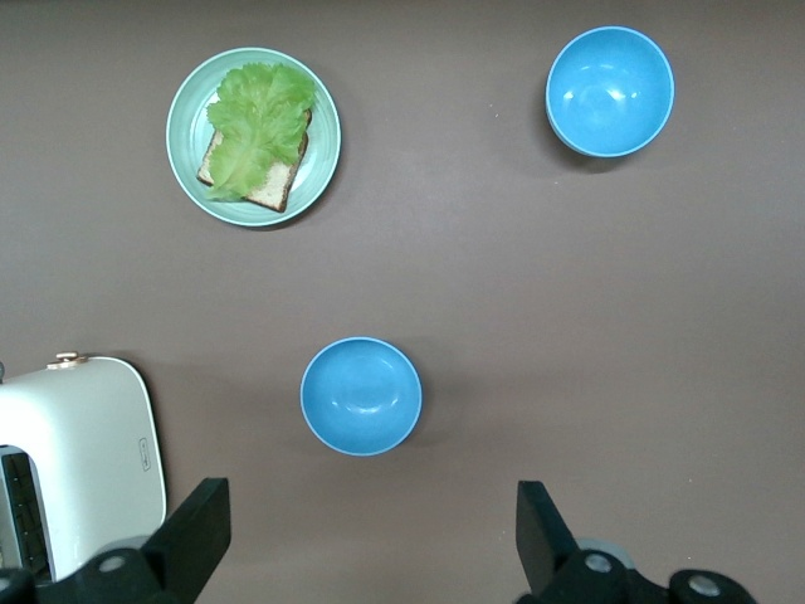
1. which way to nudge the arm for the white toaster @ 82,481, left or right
left
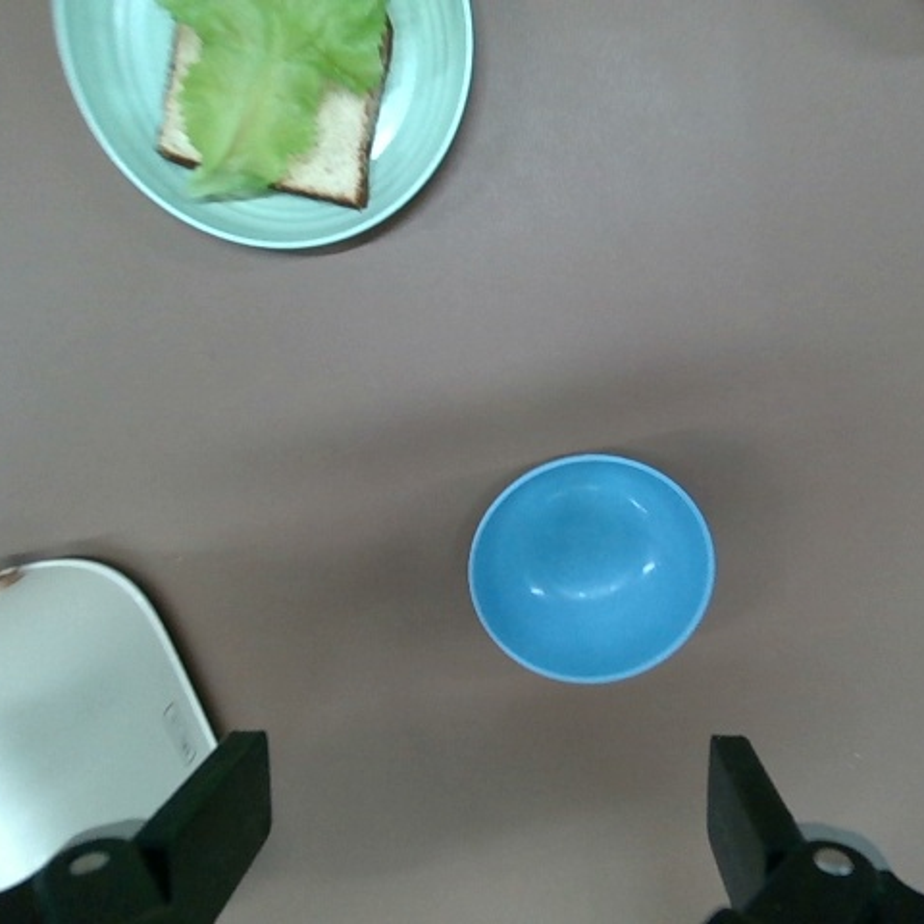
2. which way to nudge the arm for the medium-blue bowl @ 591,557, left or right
right
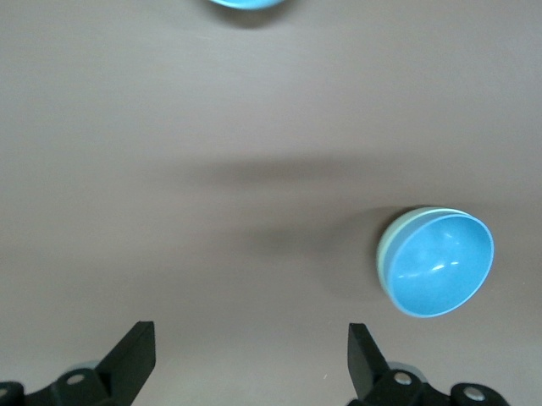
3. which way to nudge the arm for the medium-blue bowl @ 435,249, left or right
right
